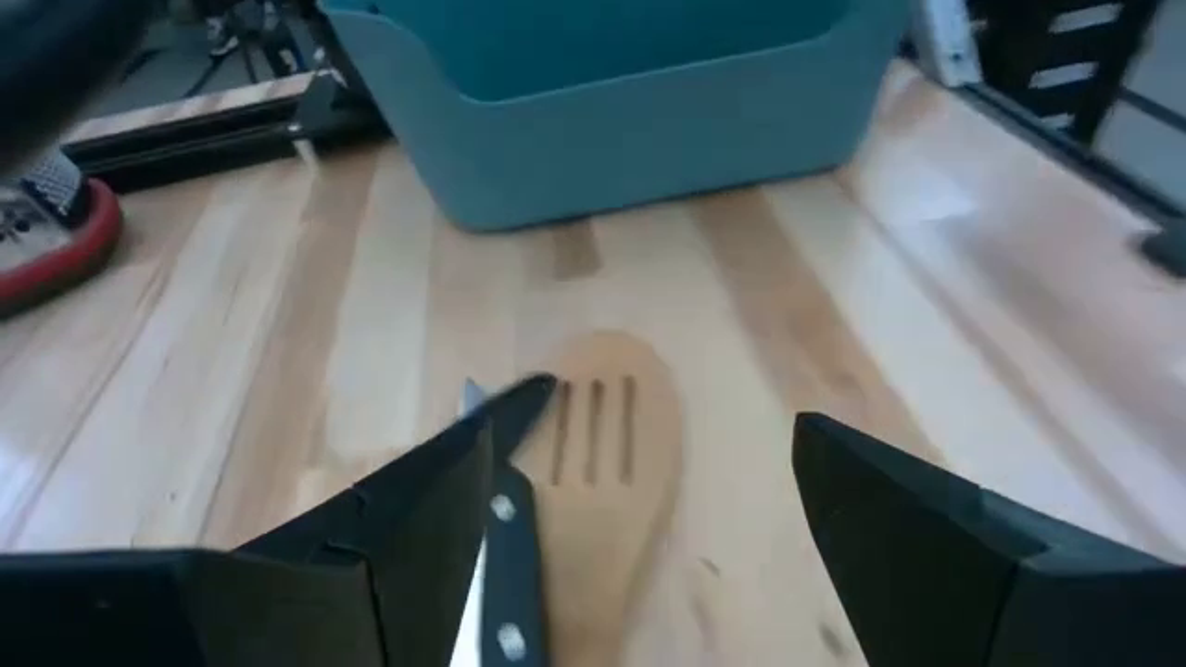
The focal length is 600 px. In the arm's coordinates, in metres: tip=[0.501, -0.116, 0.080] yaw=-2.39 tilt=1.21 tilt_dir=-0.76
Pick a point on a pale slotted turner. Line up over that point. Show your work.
Pale slotted turner: pixel (603, 436)
Where the gripper would land: (685, 646)
Offset right in the picture ≈ -0.022 m
Offset up in the picture ≈ 0.074 m
Picture right, in the arm's axes = (cos(yaw), sin(yaw)) = (cos(-2.39), sin(-2.39)) = (-0.731, -0.683)
Picture up, in the arm's axes = (-sin(yaw), cos(yaw)) = (0.683, -0.731)
Move = offset right · picture right + offset up · picture up = -0.022 · (-0.731, -0.683) + 0.074 · (0.683, -0.731) = (0.067, -0.039) m
Goal = tip + move = (0.501, -0.116) + (0.067, -0.039) = (0.568, -0.155) m
Length of the move = √(0.067² + (-0.039)²) = 0.078 m
Lined up to begin with (within 0.02 m)? 0.078 ≥ 0.02, so no
